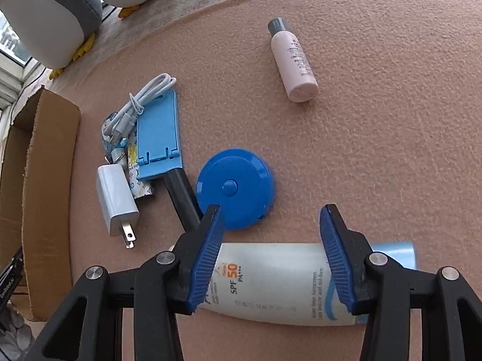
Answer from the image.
Looking at a transparency of this image from the side where it reads correctly, is the charger plug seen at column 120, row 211 to the right or left? Answer: Left.
If I tell you to grab whichever is farther right in the image, which do you take, the charger plug or the small pink bottle seen at column 300, row 84? Answer: The small pink bottle.
